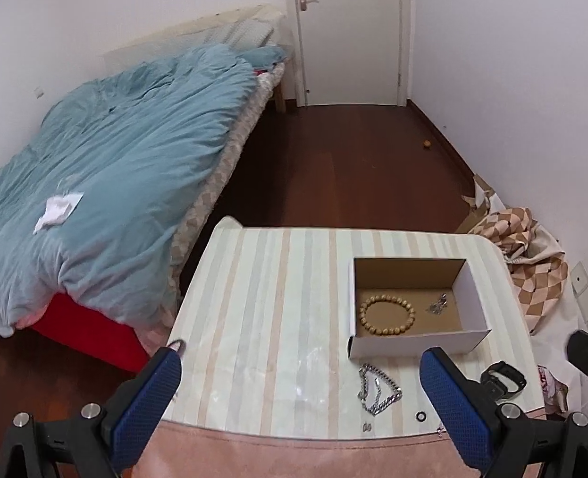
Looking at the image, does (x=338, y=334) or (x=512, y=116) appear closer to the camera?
(x=338, y=334)

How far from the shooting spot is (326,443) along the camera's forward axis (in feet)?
0.914

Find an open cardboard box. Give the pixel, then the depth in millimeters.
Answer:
(415, 345), 315 millimeters

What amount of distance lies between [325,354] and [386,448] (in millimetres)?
151

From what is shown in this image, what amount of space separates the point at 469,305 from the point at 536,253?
626 mm

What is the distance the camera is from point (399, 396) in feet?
1.013

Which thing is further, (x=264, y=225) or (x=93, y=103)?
(x=93, y=103)

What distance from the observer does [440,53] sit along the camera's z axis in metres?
1.390

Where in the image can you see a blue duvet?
[99, 199]

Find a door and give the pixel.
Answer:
(344, 24)

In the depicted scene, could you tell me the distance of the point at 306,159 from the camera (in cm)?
161.1

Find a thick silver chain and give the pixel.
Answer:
[377,390]

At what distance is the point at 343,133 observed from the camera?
1.845 meters

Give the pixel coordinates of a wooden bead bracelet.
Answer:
[387,315]

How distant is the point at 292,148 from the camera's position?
173.1 centimetres

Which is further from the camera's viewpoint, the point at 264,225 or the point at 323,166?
the point at 323,166

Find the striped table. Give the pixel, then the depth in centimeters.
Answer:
(269,303), 43.3 centimeters

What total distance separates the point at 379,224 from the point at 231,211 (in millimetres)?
666

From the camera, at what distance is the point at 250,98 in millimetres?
1126

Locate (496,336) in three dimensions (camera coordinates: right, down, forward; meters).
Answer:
(0.309, 0.140, 0.344)

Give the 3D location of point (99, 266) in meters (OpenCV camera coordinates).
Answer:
(-0.306, 0.036, 0.380)

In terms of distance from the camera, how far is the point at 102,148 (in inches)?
29.13

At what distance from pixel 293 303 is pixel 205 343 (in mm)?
145
